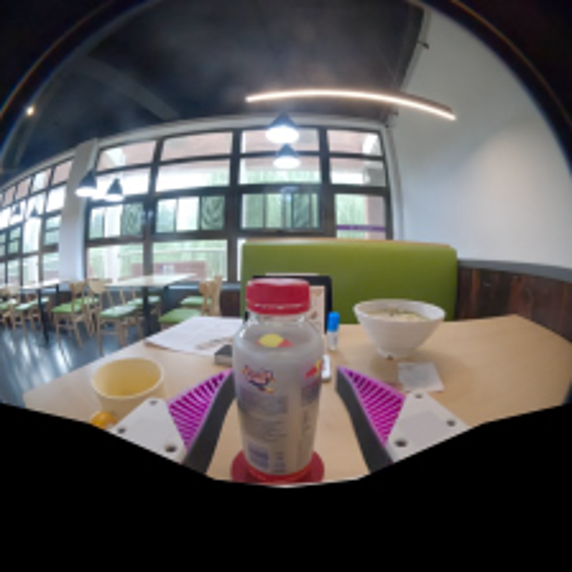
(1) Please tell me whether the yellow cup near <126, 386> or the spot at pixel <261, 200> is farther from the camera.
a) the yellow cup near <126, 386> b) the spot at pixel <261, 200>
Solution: b) the spot at pixel <261, 200>
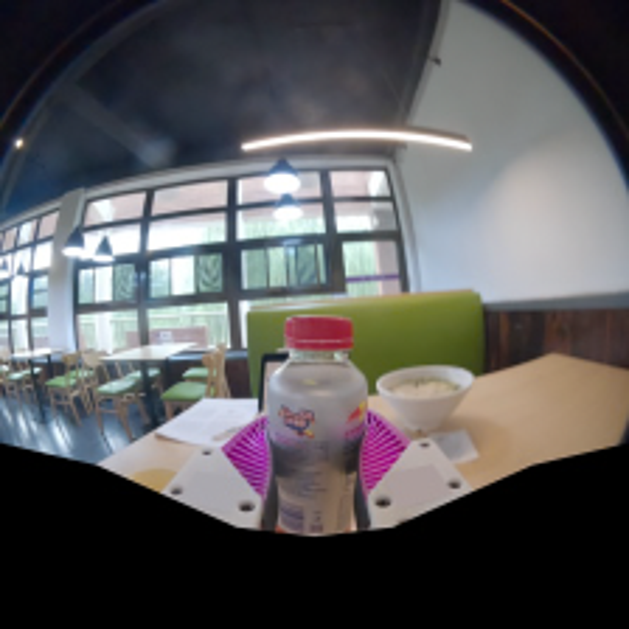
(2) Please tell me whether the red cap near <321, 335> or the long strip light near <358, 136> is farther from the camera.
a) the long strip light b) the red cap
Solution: a) the long strip light
